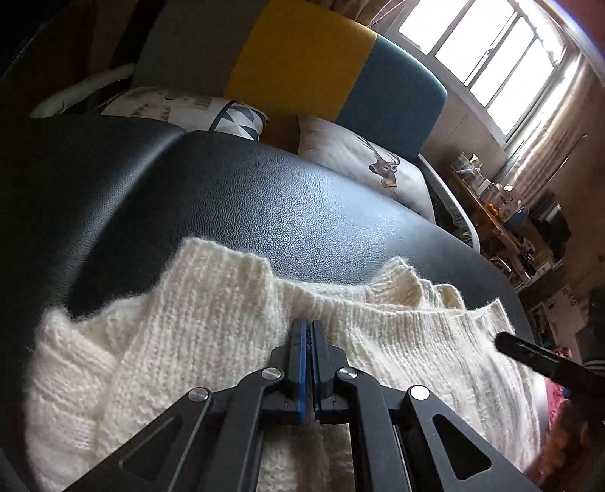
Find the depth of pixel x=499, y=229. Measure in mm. Around 791mm.
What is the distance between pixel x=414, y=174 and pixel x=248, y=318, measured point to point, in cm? Around 76.8cm.
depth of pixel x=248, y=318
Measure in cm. Around 13.0cm.
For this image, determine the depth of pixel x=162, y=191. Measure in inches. Around 6.4in.
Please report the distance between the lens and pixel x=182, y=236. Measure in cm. Around 14.8cm.
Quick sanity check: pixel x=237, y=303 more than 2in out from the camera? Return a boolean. True
